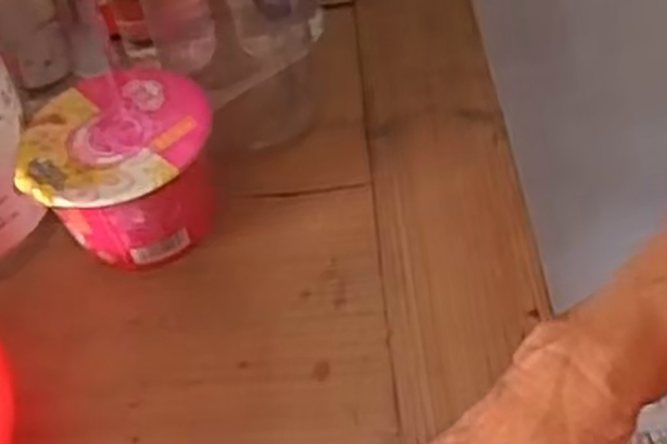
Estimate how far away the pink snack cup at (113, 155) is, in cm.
51.9
